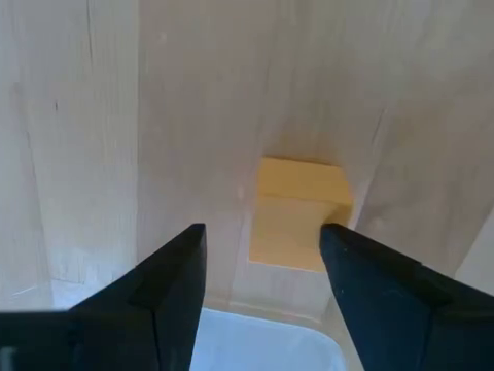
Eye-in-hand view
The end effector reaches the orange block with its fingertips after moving 1.2 cm to the right, 1.6 cm up and 0.1 cm back.
